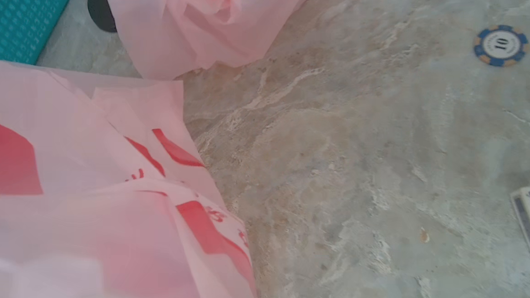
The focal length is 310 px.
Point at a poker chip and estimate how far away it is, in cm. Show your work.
Position in the image: (501, 48)
Endpoints: (501, 25), (501, 66)
Size in pixels = 66 − 25 = 41 px
Physical size ≈ 4.1 cm
Depth = focal length × physical size / size in pixels = 310 × 4.1 / 41 = 31.0 cm
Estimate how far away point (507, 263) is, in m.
0.24
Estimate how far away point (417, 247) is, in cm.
26.1
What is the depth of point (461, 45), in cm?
30.3
